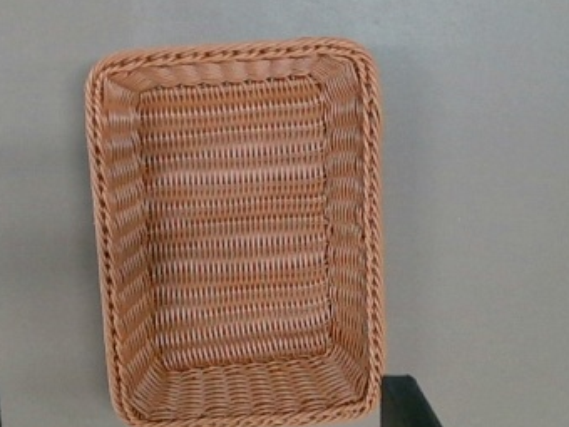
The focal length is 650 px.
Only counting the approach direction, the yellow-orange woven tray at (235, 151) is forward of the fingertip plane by 441 mm.
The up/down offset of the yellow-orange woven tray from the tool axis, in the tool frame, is 11 mm up.
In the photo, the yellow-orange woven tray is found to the right of the gripper.
